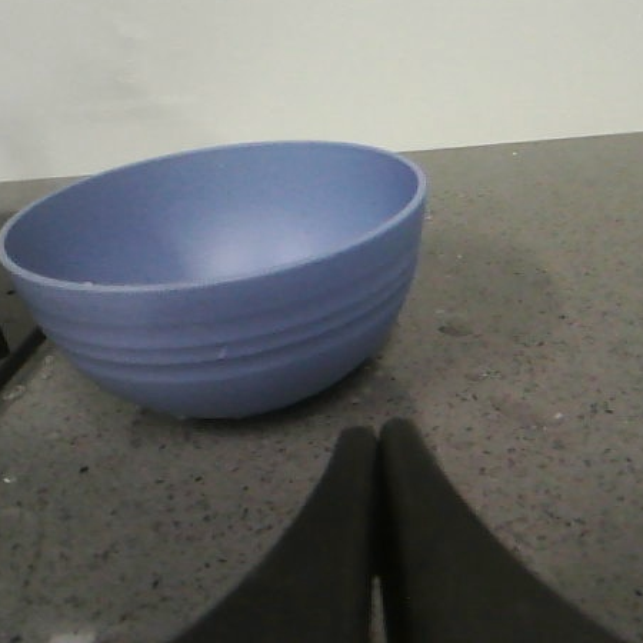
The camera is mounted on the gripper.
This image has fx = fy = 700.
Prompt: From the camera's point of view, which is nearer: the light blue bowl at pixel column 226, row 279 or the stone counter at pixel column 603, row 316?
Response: The nearer one is the light blue bowl.

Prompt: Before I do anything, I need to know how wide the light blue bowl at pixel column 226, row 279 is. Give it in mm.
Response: Something like 120 mm.

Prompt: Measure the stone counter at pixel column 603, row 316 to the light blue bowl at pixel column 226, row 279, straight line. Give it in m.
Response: ~0.174 m

